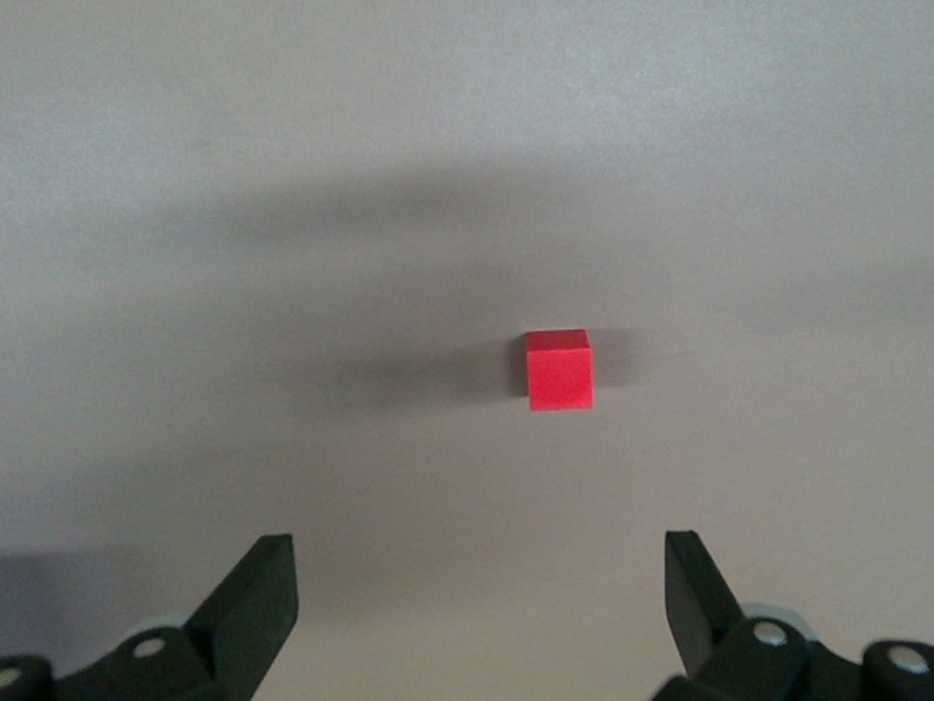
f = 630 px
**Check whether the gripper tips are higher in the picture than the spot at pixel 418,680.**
Yes.

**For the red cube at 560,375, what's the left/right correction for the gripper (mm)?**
For the red cube at 560,375: 33 millimetres to the right.

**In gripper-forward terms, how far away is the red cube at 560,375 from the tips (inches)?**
Approximately 7.1 inches.

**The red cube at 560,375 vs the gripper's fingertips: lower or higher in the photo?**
The red cube at 560,375 is higher in the photo.

